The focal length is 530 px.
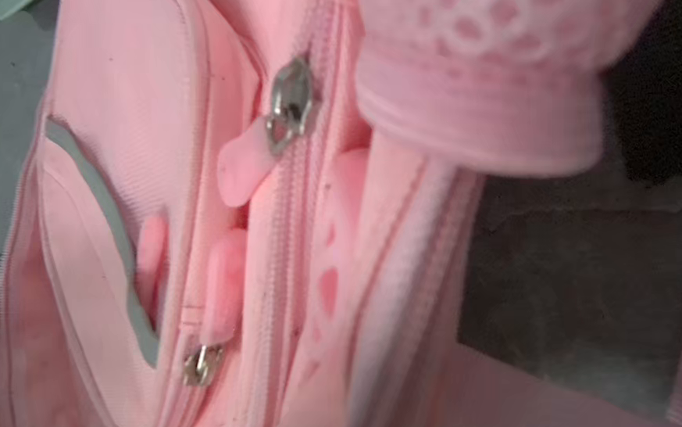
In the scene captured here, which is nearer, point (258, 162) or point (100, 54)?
point (258, 162)

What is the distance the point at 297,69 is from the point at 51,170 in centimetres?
15.2

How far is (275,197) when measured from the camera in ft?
0.38

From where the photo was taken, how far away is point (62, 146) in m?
0.21

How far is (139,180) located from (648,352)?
0.15 m

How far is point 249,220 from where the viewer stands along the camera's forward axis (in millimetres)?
144

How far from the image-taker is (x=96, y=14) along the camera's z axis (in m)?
0.19

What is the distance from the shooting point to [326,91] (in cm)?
10.3

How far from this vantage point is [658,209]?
0.374 ft

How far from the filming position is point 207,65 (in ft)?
0.46

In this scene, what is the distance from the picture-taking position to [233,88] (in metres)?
0.14

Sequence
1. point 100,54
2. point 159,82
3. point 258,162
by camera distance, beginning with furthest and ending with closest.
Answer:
point 100,54 → point 159,82 → point 258,162

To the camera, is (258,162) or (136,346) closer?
(258,162)

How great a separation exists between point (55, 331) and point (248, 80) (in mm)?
145

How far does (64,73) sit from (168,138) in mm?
98

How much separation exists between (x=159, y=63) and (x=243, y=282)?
0.06 meters

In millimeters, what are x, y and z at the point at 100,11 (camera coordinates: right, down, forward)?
(-81, -65, 186)

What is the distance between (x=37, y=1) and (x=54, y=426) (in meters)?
0.37

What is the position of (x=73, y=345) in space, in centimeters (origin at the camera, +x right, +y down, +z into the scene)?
(-9.5, 4.4, 20.0)

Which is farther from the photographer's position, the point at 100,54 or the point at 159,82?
the point at 100,54

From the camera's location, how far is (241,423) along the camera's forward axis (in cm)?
13.9

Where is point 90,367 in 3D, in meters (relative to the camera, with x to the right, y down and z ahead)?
(-0.085, 0.049, 0.191)

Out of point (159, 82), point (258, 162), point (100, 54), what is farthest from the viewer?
point (100, 54)
